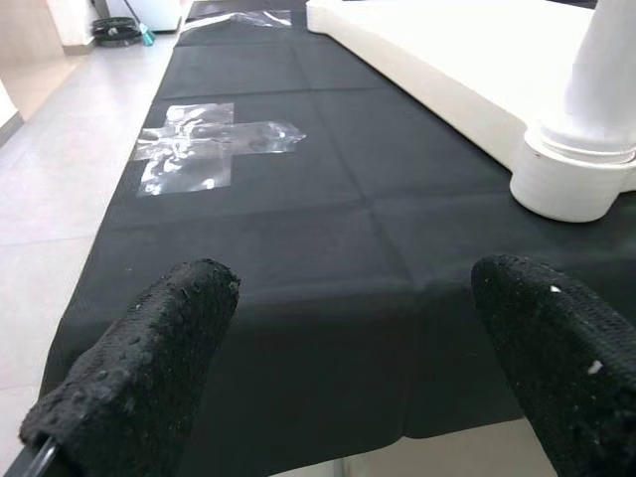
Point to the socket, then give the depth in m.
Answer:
(576, 174), 0.209 m

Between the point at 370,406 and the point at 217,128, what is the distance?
237mm

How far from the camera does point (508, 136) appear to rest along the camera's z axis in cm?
26.6

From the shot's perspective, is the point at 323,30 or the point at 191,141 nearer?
the point at 191,141

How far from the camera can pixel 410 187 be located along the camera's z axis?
0.849 ft

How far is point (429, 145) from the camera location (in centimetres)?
30.8

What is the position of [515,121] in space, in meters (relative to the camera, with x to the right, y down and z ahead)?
(0.119, -0.076, 0.257)

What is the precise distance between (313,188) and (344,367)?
111 mm

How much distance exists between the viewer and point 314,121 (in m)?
0.34

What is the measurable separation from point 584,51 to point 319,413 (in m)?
0.22

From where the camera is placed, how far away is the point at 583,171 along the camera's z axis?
0.21m

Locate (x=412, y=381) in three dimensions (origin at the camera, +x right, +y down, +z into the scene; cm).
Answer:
(4.6, 7.2, 21.6)

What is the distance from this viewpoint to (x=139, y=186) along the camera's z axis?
26.6 centimetres

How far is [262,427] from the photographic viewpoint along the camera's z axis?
0.703 feet

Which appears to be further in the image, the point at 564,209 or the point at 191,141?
the point at 191,141

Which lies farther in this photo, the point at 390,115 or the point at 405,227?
the point at 390,115

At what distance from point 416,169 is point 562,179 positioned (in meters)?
0.09

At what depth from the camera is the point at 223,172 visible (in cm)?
27.4
